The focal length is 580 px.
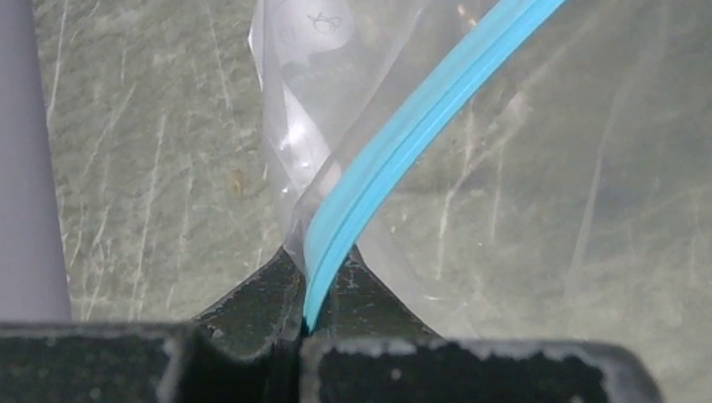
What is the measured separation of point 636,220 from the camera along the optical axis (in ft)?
1.022

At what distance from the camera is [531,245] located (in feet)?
1.098

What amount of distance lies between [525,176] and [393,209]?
8.4 cm

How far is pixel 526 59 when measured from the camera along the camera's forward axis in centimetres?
32.8

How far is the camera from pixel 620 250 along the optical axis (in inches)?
12.44

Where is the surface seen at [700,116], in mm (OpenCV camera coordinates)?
(179, -44, 295)

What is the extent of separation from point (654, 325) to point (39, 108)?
1.635ft

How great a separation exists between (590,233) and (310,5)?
0.226 meters

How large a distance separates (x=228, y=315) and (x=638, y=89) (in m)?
0.289

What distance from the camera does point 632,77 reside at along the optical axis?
12.07 inches

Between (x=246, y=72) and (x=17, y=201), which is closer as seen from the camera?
(x=246, y=72)

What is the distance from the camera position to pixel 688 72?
0.970 feet

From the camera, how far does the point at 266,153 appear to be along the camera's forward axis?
1.288ft

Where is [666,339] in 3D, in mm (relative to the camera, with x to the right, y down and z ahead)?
(165, 73, 310)

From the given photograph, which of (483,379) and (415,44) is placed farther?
(415,44)

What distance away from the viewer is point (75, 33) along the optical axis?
18.55 inches

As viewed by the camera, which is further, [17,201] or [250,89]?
[17,201]

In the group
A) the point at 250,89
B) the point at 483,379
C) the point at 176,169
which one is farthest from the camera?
the point at 176,169

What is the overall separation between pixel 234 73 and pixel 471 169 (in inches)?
7.26

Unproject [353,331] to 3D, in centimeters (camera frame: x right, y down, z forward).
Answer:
(0.0, 1.7, 7.9)

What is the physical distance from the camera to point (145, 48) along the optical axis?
44.1cm

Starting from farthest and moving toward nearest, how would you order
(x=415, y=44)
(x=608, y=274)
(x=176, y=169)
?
(x=176, y=169) > (x=415, y=44) > (x=608, y=274)
